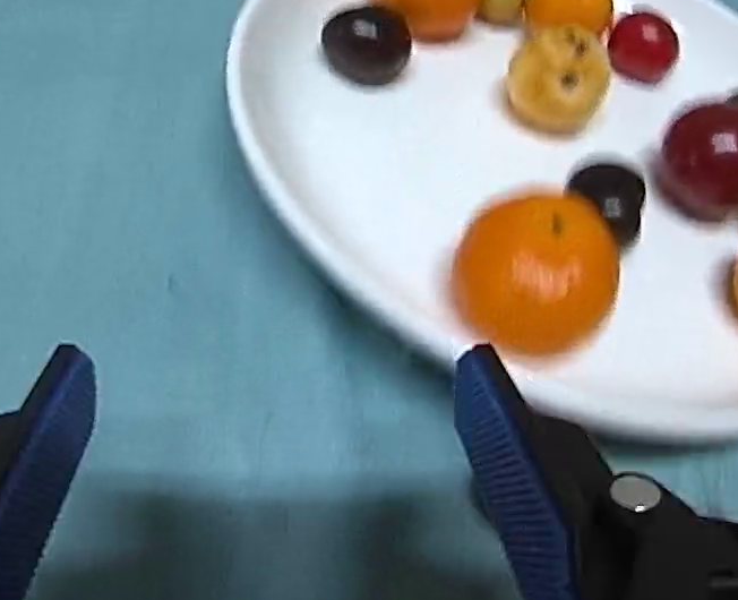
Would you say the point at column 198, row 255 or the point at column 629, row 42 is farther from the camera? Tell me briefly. The point at column 629, row 42, by depth.
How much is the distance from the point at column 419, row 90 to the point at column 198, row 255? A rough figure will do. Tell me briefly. Best guess: 110 mm.
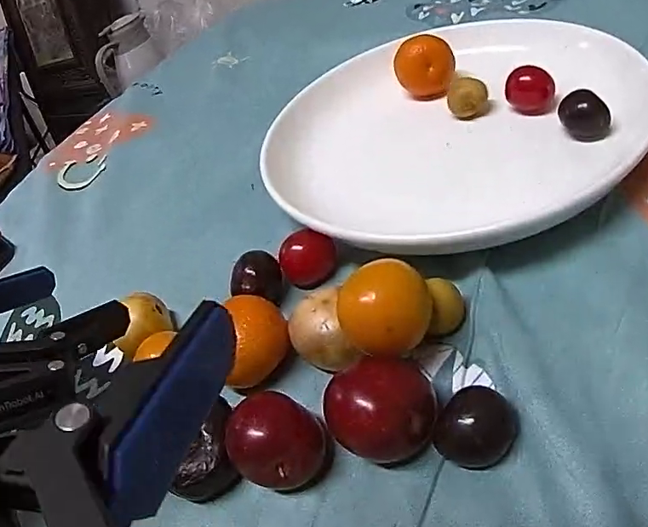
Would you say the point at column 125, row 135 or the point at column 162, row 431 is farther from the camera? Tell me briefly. The point at column 125, row 135, by depth.
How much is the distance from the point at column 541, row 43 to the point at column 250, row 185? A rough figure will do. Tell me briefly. Best guess: 244 mm.
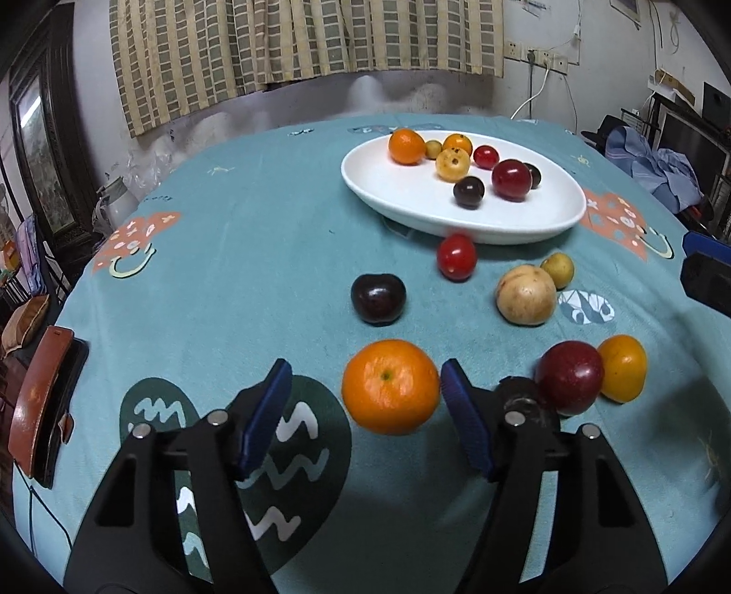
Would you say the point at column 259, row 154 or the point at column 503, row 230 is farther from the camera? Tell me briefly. The point at column 259, row 154, by depth.
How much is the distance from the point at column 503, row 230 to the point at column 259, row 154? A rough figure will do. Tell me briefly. Best guess: 407 mm.
